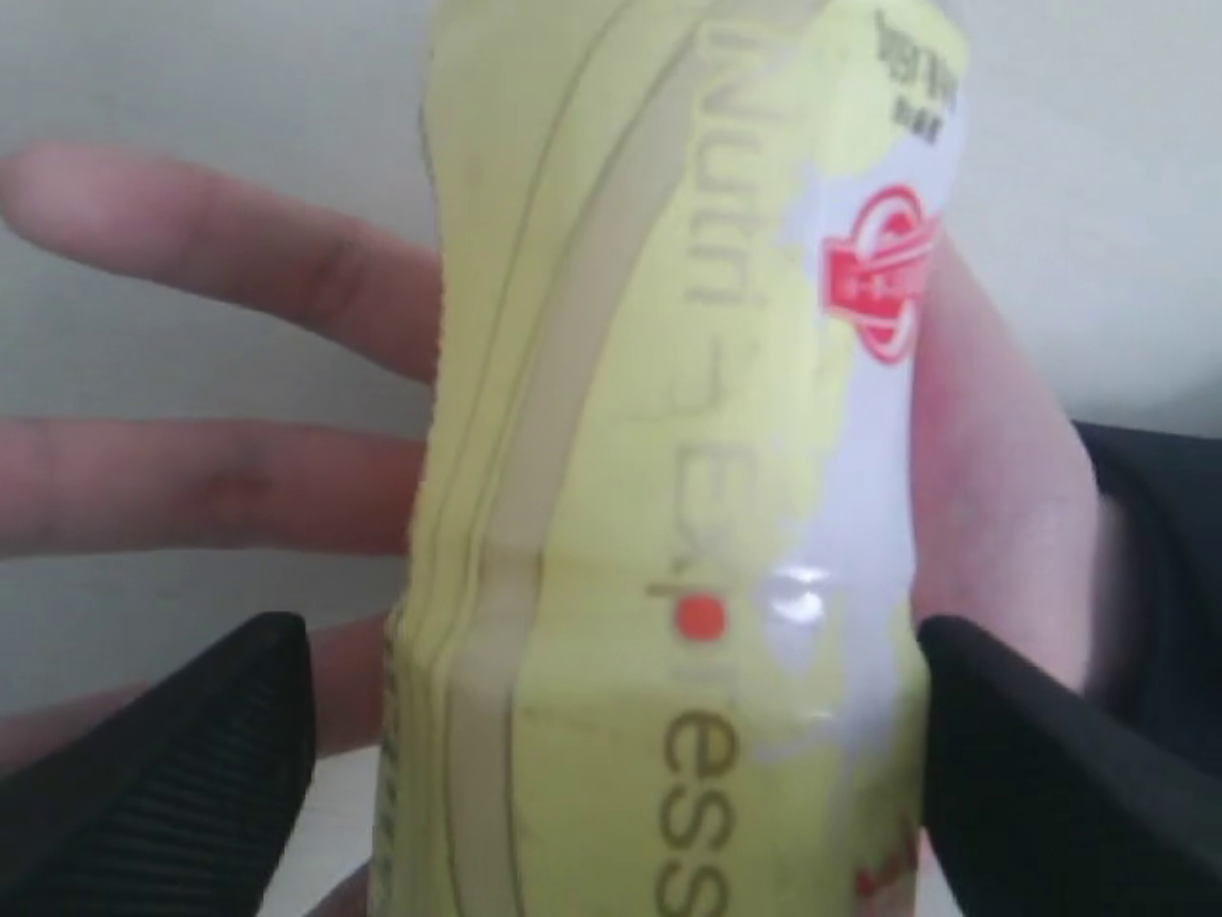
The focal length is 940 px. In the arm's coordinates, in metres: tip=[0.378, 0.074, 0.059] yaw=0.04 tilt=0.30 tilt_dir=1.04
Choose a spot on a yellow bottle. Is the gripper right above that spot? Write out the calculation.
Yellow bottle: at (558, 725)
Where the gripper would land: (604, 673)
Error right in the image ≈ -0.011 m
Error up in the image ≈ 0.010 m, after correcting for the viewing angle (in raw pixels, the point is below the landing spot)
Image right, in the arm's axes = (cos(yaw), sin(yaw)) = (cos(0.04), sin(0.04)) = (0.999, 0.040)
Image up, in the arm's axes = (-sin(yaw), cos(yaw)) = (-0.040, 0.999)
Move = error right × image right + error up × image up = -0.011 × (0.999, 0.040) + 0.010 × (-0.040, 0.999) = (-0.011, 0.010) m
Target = tip + move = (0.378, 0.074) + (-0.011, 0.010) = (0.367, 0.084) m
Length of the move = √((-0.011)² + 0.010²) = 0.015 m
Lined up (within 0.02 m)? 0.015 < 0.02, so yes
